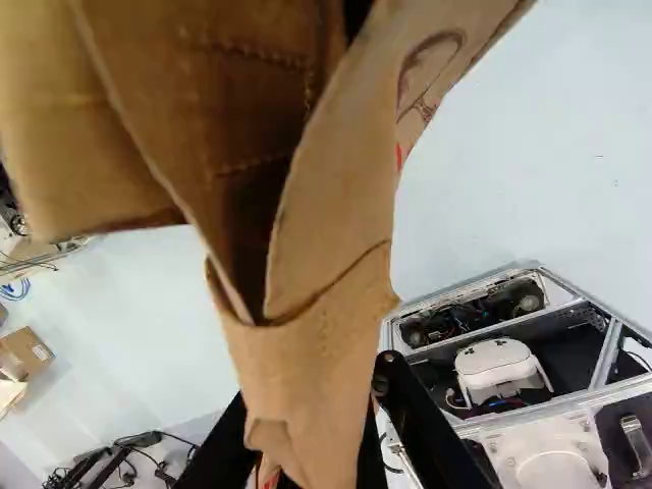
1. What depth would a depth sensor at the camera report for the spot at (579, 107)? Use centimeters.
about 71.6 centimetres
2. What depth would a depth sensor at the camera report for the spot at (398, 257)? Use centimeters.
about 94.9 centimetres
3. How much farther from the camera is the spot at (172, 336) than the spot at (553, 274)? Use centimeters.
about 43.4 centimetres
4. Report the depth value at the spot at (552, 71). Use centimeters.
about 70.1 centimetres
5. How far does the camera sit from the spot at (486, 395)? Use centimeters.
about 54.0 centimetres
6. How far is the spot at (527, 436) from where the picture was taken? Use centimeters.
about 42.2 centimetres
